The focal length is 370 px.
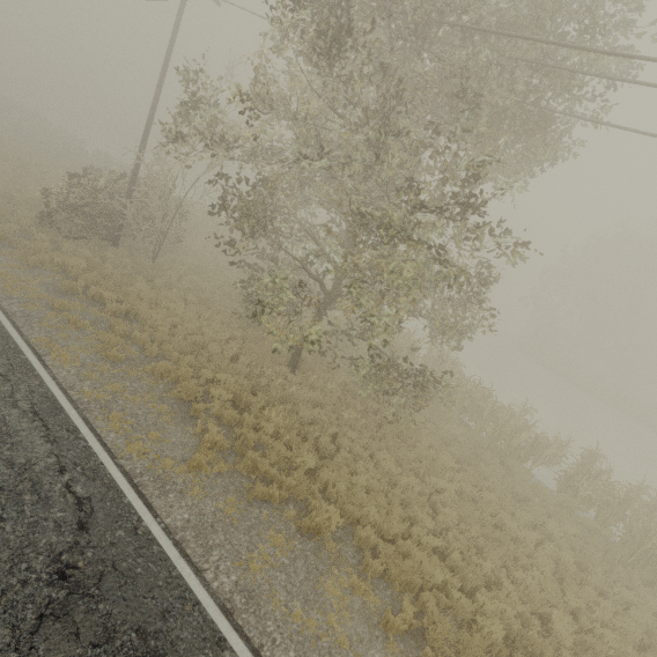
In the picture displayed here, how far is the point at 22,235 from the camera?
52.0ft

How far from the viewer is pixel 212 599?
19.9 ft

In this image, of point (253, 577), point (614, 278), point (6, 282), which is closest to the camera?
point (253, 577)

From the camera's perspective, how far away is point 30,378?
8744 mm

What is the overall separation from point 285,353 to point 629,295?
32.9 m

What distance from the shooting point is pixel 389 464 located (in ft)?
35.0

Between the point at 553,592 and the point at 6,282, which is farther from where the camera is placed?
the point at 6,282

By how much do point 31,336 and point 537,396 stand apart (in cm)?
2849

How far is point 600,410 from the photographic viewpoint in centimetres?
2956

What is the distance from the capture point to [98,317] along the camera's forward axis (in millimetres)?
12493

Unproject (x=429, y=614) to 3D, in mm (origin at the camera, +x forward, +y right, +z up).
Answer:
(7152, 1971, -5547)

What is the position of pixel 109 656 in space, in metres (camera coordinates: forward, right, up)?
(4.94, -2.85, -4.28)

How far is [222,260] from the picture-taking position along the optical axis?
23665mm

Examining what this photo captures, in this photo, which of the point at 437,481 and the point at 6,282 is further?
the point at 6,282

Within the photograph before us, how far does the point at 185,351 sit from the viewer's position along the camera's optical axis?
41.6 feet

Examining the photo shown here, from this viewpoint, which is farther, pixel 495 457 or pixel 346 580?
pixel 495 457

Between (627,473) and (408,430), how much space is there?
16.0m

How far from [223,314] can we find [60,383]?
25.2 feet

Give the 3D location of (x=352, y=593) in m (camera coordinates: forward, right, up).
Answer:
(7.21, 0.47, -5.16)

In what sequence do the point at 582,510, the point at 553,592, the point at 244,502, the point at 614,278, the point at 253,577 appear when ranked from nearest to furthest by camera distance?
the point at 253,577 → the point at 244,502 → the point at 553,592 → the point at 582,510 → the point at 614,278

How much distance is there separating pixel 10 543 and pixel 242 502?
149 inches
